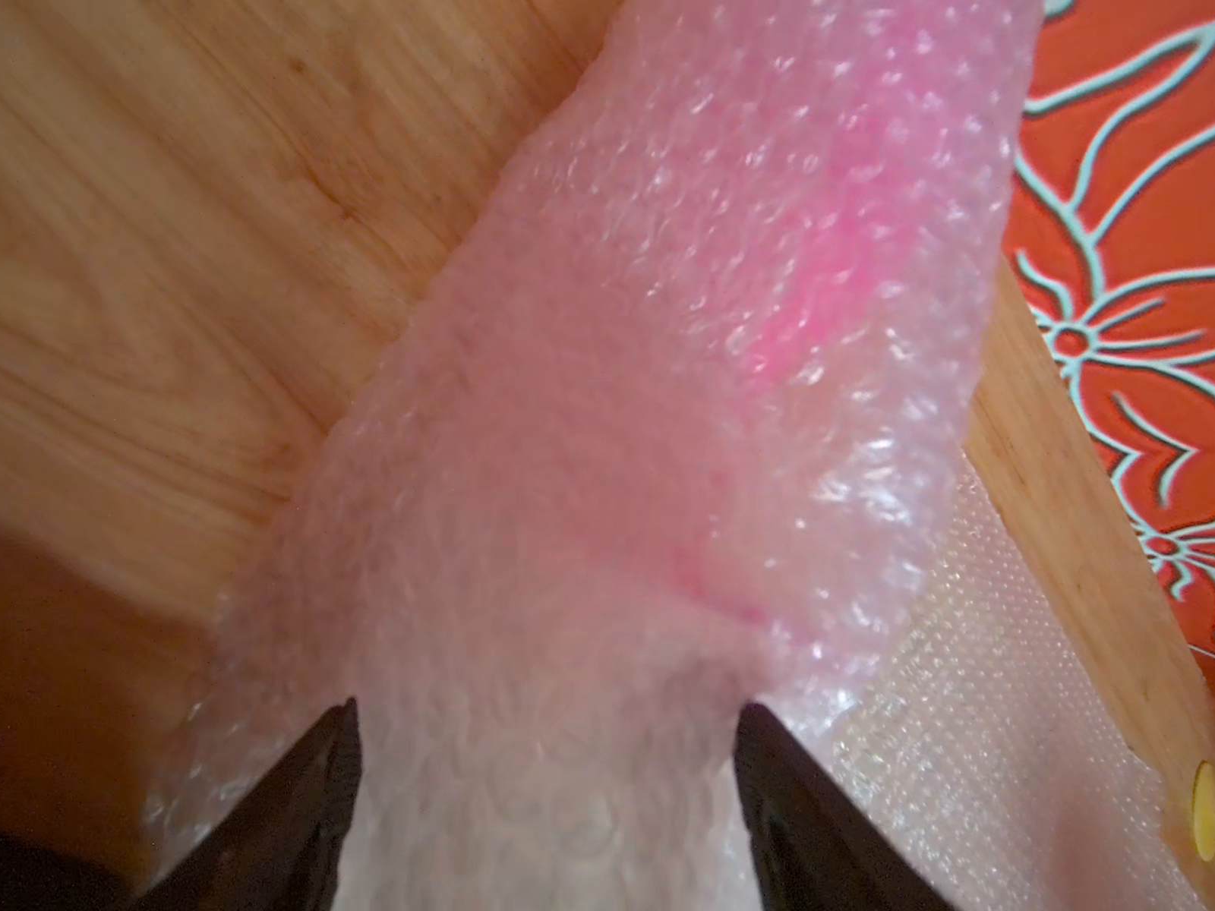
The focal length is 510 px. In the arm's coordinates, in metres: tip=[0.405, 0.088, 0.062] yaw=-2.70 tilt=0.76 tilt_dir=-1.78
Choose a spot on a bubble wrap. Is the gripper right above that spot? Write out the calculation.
Bubble wrap: pixel (982, 757)
Where the gripper would land: (462, 666)
Offset right in the picture ≈ 0.277 m
Offset up in the picture ≈ -0.081 m
Picture right, in the arm's axes = (cos(yaw), sin(yaw)) = (cos(-2.70), sin(-2.70)) = (-0.904, -0.427)
Picture up, in the arm's axes = (-sin(yaw), cos(yaw)) = (0.427, -0.904)
Move = offset right × picture right + offset up × picture up = 0.277 × (-0.904, -0.427) + (-0.081) × (0.427, -0.904) = (-0.285, -0.045) m
New position = tip + move = (0.405, 0.088) + (-0.285, -0.045) = (0.120, 0.043) m
Length of the move = √((-0.285)² + (-0.045)²) = 0.289 m
Lined up (within 0.02 m)? 0.289 ≥ 0.02, so no
